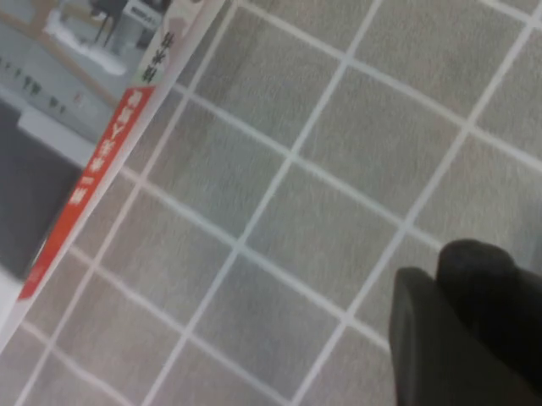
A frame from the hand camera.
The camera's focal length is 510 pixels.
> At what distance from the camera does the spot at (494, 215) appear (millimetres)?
about 177 mm
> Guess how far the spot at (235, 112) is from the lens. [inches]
about 7.8 in
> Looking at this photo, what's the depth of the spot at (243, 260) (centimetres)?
about 19.8 cm
